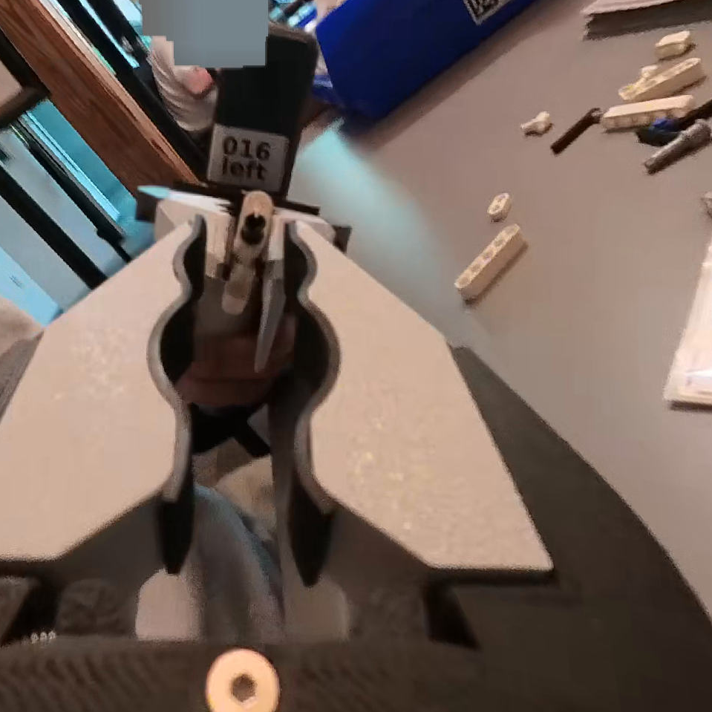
[request] Along the viewing direction, how far away is the spot at (442, 389)? Use cm. Number only.
[reply] 9.0
[request] Please tell me the depth of the spot at (338, 355) as seen from the camera. Use cm. Number only.
[reply] 9.4
[request] Report the depth value at the spot at (37, 308). Use cm. Number only.
[reply] 420.0
